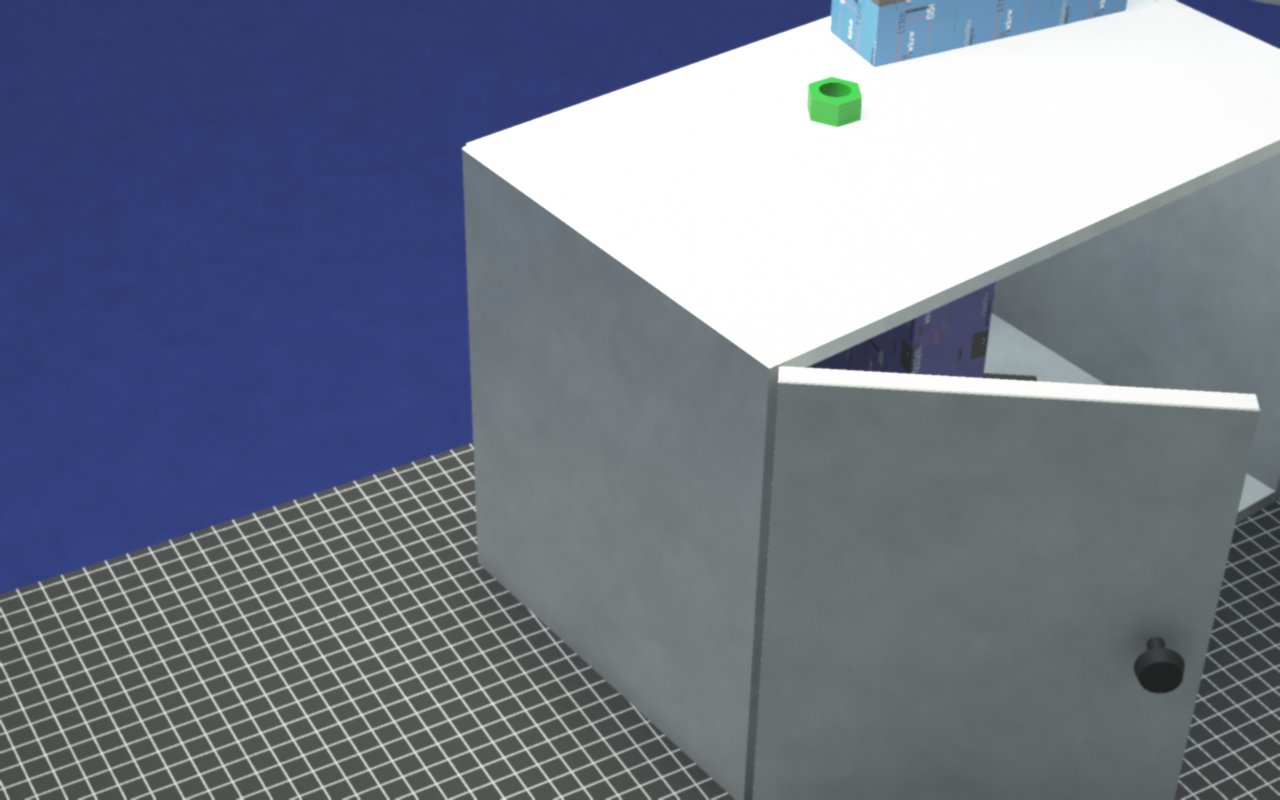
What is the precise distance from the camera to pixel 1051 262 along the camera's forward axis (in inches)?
67.17

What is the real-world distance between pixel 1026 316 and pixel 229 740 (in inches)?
28.52

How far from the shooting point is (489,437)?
145.7 centimetres

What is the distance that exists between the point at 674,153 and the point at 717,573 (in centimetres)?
26.0

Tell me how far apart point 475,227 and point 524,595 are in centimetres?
27.3

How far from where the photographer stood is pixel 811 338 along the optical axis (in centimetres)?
118.7

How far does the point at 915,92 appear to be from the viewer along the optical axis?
55.68 inches

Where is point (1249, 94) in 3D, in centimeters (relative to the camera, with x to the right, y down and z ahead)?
(39.1, -19.6, 141.9)

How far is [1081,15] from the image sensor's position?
149.7 centimetres

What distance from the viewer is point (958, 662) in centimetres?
125.8

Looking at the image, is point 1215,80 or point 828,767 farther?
point 1215,80

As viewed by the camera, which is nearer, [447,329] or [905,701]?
[905,701]

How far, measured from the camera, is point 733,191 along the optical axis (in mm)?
1311

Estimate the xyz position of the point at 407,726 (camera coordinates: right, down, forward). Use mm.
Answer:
(-148, 208, 1409)

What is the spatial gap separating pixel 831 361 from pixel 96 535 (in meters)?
1.75

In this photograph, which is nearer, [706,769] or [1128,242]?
[706,769]

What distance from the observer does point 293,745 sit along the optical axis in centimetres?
139.4
